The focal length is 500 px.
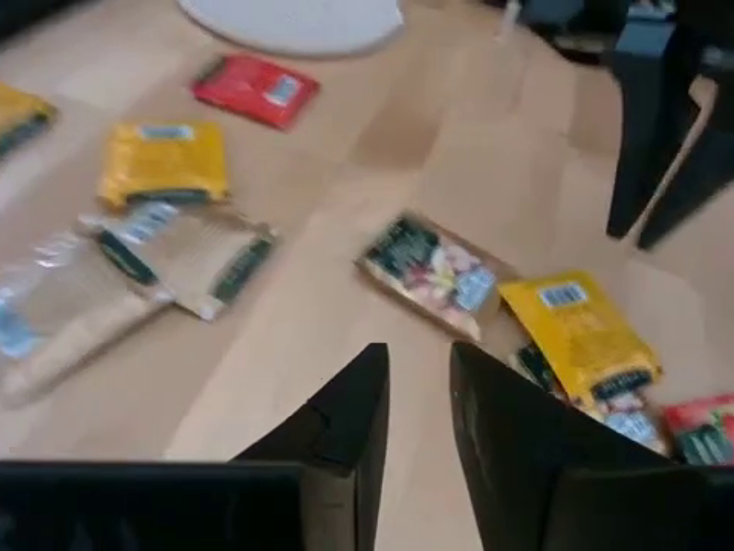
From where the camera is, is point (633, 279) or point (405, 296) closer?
point (405, 296)

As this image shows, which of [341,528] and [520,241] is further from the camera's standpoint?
[520,241]

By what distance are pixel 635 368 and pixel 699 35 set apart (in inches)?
5.97

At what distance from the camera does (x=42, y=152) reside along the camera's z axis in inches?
11.07

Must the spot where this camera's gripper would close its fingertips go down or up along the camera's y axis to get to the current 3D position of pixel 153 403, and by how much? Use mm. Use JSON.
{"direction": "down", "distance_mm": 33}

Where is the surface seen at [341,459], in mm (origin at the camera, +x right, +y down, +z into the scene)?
(-3, 22, 58)

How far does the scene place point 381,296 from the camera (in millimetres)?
258

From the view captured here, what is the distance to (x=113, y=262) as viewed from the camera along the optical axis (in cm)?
23.7

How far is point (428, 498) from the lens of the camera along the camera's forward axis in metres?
0.199

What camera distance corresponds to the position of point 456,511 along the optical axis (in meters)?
0.197

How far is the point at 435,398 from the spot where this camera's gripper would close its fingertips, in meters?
0.124

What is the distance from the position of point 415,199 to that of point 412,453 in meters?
0.158

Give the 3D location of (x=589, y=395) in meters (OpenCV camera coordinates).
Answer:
(0.105, 0.057, 0.231)

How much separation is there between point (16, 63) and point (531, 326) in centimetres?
36.1

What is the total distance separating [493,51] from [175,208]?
32.9cm

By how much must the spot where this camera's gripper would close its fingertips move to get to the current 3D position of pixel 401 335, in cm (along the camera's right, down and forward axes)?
(0.5, 1.0, 13.6)

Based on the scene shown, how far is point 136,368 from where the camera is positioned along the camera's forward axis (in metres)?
0.213

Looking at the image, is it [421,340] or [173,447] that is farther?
[421,340]

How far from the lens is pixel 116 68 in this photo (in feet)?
1.115

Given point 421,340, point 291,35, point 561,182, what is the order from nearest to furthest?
point 421,340 → point 561,182 → point 291,35

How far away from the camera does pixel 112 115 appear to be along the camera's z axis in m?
0.310

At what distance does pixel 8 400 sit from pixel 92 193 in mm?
119

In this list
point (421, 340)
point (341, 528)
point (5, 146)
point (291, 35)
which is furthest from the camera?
point (291, 35)

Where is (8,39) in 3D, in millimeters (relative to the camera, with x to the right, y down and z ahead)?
(-240, -158, 335)

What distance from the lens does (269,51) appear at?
38.0cm

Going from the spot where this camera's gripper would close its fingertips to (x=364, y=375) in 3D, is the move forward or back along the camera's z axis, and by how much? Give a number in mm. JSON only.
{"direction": "back", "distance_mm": 25}

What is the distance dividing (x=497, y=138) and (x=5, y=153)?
311 mm
